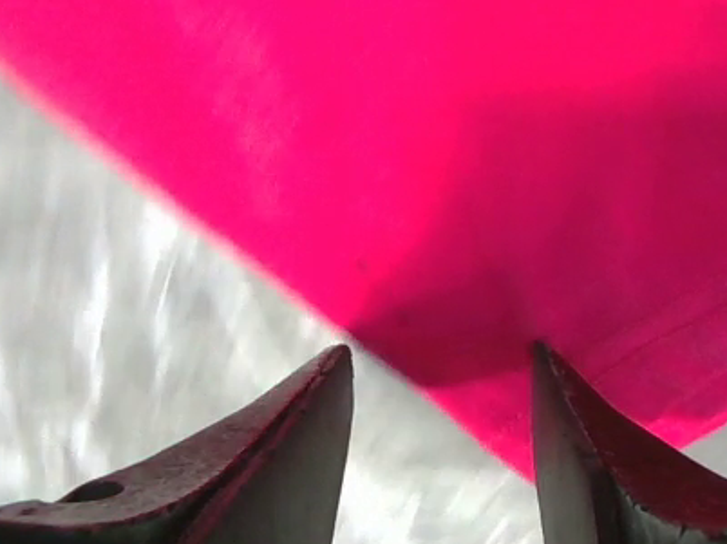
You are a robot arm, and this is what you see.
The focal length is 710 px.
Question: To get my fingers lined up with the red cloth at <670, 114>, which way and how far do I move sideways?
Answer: 3.9 cm to the right

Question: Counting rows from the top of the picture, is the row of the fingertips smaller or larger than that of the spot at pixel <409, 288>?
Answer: larger

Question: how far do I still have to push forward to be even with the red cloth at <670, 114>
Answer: 1.4 cm

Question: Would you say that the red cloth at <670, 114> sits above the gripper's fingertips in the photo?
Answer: yes

